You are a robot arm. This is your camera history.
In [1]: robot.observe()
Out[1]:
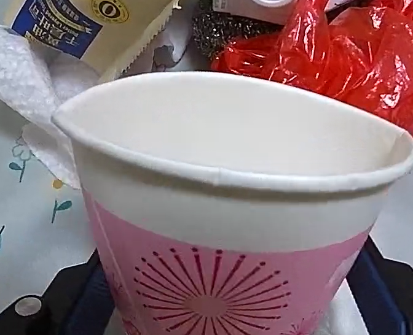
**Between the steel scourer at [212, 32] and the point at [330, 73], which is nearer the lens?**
the point at [330, 73]

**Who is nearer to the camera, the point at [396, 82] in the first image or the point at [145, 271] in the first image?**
the point at [145, 271] in the first image

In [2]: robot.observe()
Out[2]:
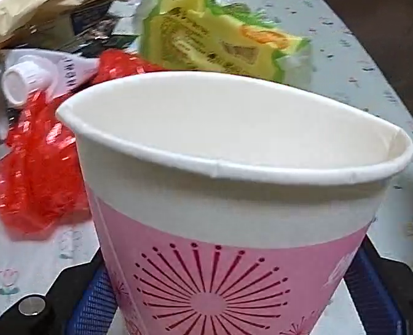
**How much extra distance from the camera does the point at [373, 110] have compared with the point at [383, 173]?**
27.5 centimetres

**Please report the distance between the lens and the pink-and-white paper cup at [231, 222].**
6.2 centimetres

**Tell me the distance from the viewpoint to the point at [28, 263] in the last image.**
22.8 centimetres

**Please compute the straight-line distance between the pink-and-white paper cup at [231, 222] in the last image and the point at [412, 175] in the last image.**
28.7 centimetres

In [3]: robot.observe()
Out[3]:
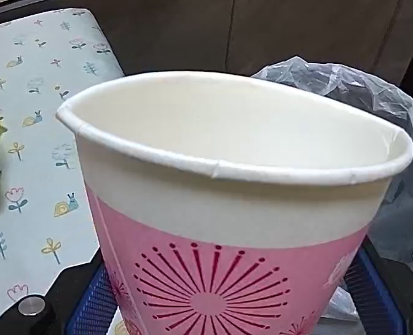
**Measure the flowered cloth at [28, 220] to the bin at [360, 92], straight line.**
32.7 centimetres

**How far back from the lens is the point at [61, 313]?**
7.8 centimetres

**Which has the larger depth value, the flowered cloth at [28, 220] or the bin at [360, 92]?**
the bin

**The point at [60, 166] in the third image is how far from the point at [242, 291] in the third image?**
23.8 centimetres

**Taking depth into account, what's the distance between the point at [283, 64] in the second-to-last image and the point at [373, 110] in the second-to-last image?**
13.6 centimetres

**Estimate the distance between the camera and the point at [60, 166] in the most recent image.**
27.7 centimetres

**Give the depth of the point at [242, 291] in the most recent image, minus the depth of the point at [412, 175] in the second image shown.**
-21.9 centimetres

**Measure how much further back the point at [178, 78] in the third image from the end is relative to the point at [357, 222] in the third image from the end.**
3.9 centimetres

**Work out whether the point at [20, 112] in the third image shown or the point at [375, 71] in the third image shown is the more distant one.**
the point at [375, 71] in the third image shown

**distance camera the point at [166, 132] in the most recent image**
11.5 centimetres

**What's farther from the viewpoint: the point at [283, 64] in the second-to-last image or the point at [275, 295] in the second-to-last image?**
the point at [283, 64] in the second-to-last image

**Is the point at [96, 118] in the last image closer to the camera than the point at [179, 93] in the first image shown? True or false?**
true

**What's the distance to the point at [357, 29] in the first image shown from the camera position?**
11.4 centimetres

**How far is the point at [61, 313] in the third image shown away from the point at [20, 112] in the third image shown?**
27.9 centimetres

